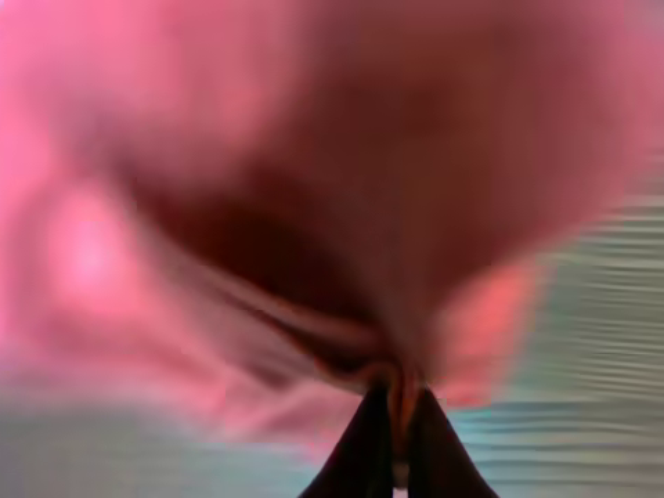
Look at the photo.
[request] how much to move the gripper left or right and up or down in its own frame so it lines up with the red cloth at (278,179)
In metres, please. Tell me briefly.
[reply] Go 0.038 metres to the left and 0.032 metres up.
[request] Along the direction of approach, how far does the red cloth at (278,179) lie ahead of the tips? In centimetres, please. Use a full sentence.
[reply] Only counting the approach direction, the red cloth at (278,179) is forward of the fingertip plane by 6.6 centimetres.
